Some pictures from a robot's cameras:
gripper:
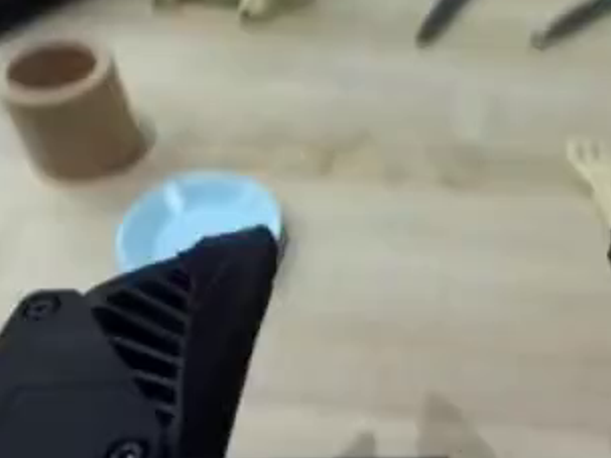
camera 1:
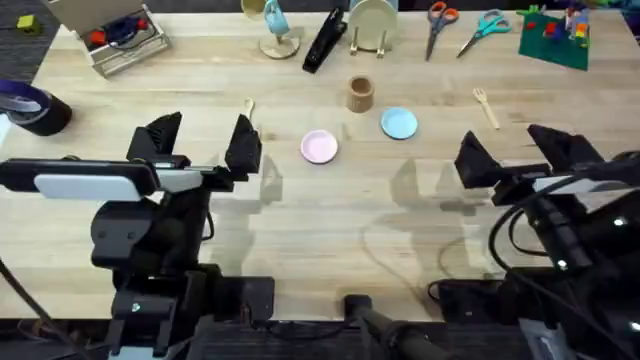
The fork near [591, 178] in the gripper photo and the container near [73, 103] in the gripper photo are twenty-seven centimetres apart.
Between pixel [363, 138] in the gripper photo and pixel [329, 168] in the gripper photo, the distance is three centimetres.
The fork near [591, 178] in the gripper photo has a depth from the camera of thirty-nine centimetres.
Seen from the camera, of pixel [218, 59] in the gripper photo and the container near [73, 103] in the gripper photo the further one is pixel [218, 59] in the gripper photo.
